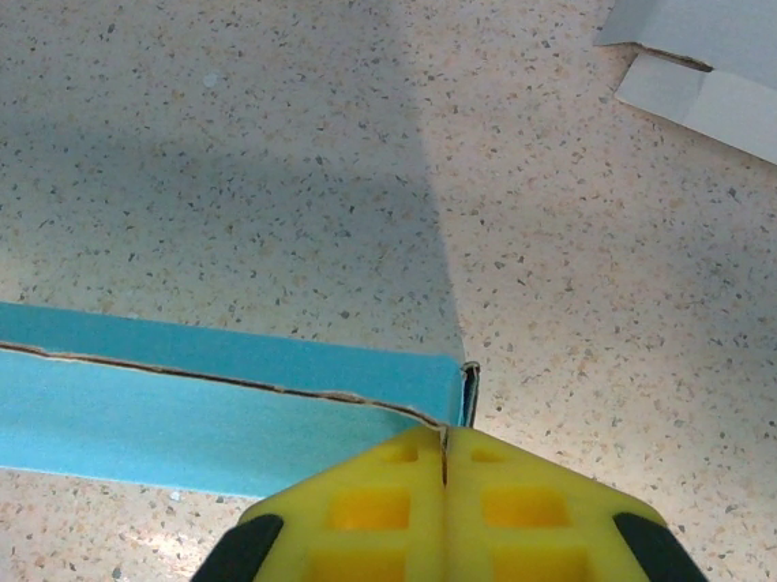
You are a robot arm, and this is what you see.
Looking at the image, how far left or right of the fingertips is the cardboard at (765,71) (centimeters)?
Answer:
Close to 13.8 centimetres to the right.
How far away from the viewer does the cardboard at (765,71) sit (centimeters)?
Answer:
Depth: 22.7 centimetres.
Q: Based on the wrist camera image, which vertical direction must the end effector shift to point directly at the cardboard at (765,71)?
Answer:
The answer is up.
